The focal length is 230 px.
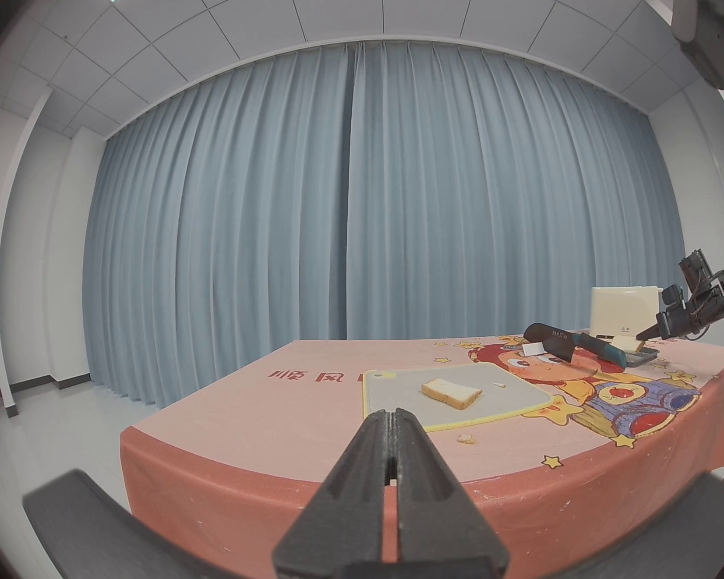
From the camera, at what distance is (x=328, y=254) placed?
1.187 m

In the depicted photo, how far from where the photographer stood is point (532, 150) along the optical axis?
113.3cm

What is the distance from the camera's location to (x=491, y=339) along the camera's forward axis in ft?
2.063

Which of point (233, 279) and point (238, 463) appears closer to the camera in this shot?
point (238, 463)

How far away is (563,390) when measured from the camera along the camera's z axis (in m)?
0.246

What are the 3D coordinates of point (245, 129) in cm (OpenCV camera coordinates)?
(-81.1, -108.7, 130.5)

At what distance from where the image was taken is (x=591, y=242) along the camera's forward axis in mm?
1061

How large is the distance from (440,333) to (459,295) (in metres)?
0.225

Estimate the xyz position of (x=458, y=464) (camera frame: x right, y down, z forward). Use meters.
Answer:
(0.081, 0.152, 0.157)

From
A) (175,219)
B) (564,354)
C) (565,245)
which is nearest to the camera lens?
(564,354)

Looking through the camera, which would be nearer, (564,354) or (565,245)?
(564,354)

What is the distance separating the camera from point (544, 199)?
111.2 centimetres

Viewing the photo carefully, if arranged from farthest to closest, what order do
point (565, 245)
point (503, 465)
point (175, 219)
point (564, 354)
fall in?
point (175, 219) > point (565, 245) > point (564, 354) > point (503, 465)

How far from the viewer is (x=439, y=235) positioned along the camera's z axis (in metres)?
1.181

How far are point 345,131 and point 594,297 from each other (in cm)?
148.5

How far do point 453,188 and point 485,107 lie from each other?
749 mm

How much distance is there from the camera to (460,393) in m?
0.267

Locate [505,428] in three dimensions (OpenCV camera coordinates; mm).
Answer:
(152, 152, 195)

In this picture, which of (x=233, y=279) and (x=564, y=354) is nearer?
(x=564, y=354)

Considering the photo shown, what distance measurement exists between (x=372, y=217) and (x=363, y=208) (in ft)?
0.226

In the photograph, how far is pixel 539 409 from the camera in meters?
0.215

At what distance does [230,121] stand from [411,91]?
127.7 centimetres

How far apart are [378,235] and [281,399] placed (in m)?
1.027
